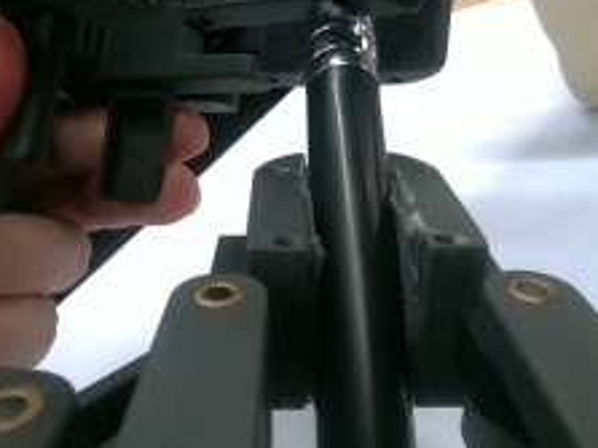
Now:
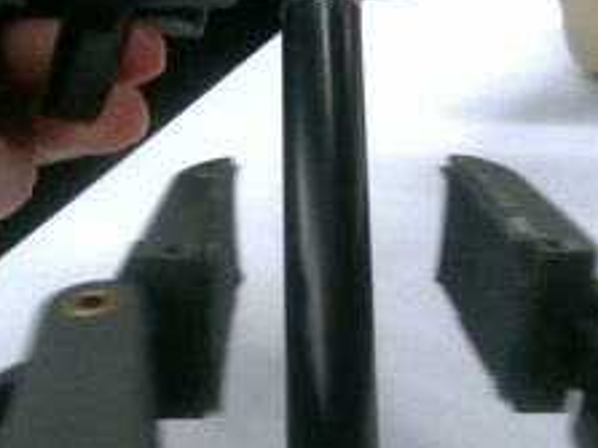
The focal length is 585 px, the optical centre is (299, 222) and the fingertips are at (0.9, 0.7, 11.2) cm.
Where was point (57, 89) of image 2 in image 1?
[111, 175]
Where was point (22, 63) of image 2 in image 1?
[74, 152]
